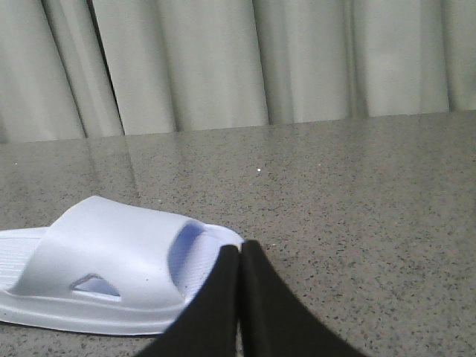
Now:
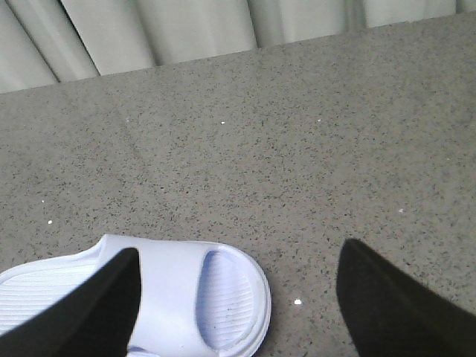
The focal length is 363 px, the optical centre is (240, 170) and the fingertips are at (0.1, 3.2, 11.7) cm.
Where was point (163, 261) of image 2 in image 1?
[141, 220]
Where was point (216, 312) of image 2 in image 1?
[191, 275]
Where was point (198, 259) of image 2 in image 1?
[177, 224]
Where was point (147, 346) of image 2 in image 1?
[110, 276]
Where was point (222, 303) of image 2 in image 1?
[199, 270]
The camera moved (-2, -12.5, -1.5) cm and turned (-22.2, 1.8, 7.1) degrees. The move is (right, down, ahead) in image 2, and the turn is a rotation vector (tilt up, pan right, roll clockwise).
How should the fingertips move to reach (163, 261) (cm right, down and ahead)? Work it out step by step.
Match in image 1: (141, 220)
Lens distortion: small
Without the rotation = (141, 220) rotated by (22.2, -1.8, -7.1) degrees = (125, 90)
Disparity in y = 90 - 261 = -171 px
Pixels from centre = 90 - 170 = -80 px
Depth = (focal length * move down - pixels from centre * move ahead) / disparity = (363 * (-12.5) - (-80) * (-1.5)) / (-171) = (-4537.5 - 120) / (-171) = -4657.5 / (-171) = 27.2 cm
Right of the camera = (x - centre x) * depth / focal length = (163 - 240) * 27.2 / 363 = -5.8 cm
Down from the camera = (y - centre y) * depth / focal length = (261 - 170) * 27.2 / 363 = 6.8 cm
From the fingertips = (right, down, depth) - fingertips = (-5.8, 6.8, 27.2) - (0.1, 3.2, 11.7) = (-5.9, 3.6, 15.5) cm
Between the fingers? no
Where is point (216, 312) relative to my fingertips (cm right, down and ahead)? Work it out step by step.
Match in image 1: (191, 275)
Lens distortion: small
Without the rotation = (191, 275) rotated by (22.2, -1.8, -7.1) degrees = (186, 138)
Disparity in y = 138 - 312 = -174 px
Pixels from centre = 138 - 170 = -32 px
Depth = (focal length * move down - pixels from centre * move ahead) / disparity = (363 * (-12.5) - (-32) * (-1.5)) / (-174) = (-4537.5 - 48) / (-174) = -4585.5 / (-174) = 26.4 cm
Right of the camera = (x - centre x) * depth / focal length = (216 - 240) * 26.4 / 363 = -1.7 cm
Down from the camera = (y - centre y) * depth / focal length = (312 - 170) * 26.4 / 363 = 10.3 cm
From the fingertips = (right, down, depth) - fingertips = (-1.7, 10.3, 26.4) - (0.1, 3.2, 11.7) = (-1.8, 7.1, 14.7) cm
Between the fingers? no
